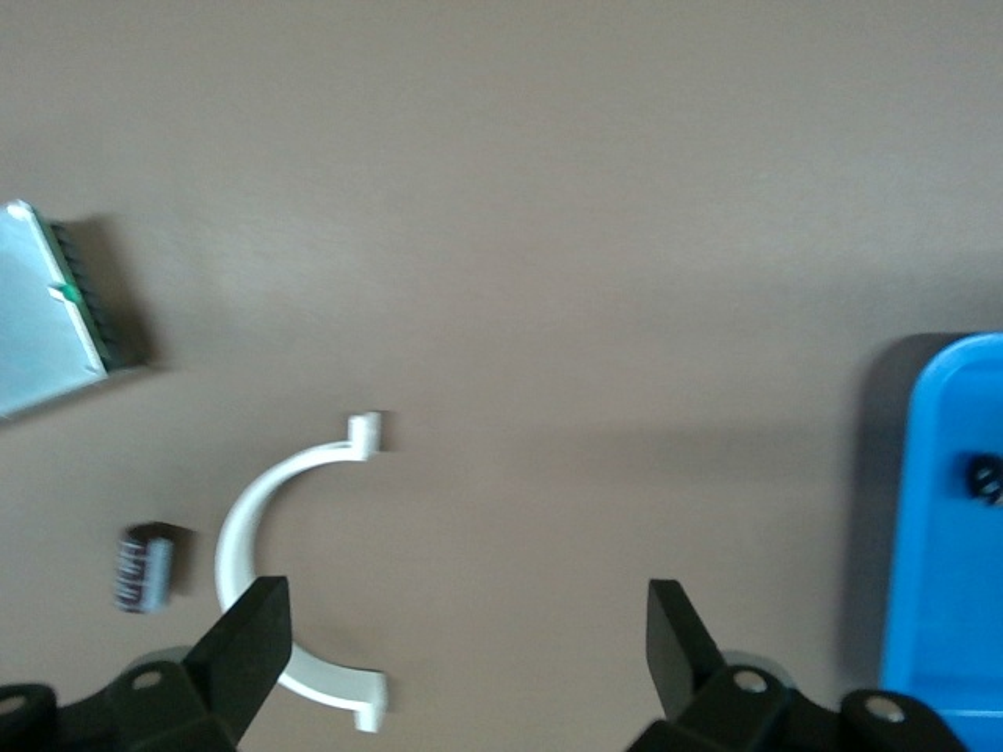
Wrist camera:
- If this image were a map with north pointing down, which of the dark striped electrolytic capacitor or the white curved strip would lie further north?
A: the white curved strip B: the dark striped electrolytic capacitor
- A: the white curved strip
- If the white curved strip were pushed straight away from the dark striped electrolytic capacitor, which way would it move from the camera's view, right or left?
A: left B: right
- B: right
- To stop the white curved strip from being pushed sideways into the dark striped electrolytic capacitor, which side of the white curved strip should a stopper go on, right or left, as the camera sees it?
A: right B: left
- B: left
